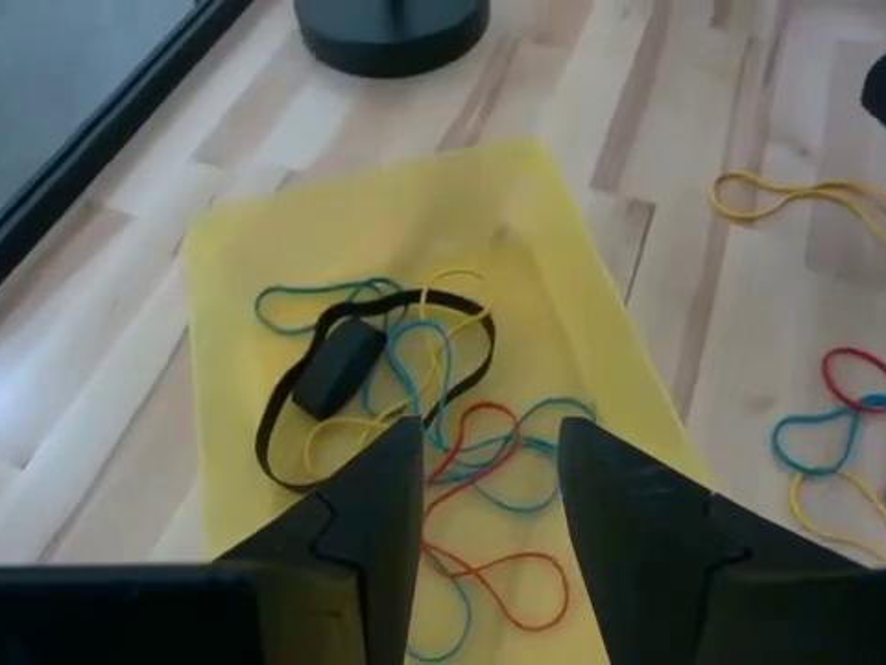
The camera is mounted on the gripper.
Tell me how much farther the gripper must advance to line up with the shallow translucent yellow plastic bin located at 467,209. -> 25.1 cm
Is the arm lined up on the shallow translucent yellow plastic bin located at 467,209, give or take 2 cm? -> yep
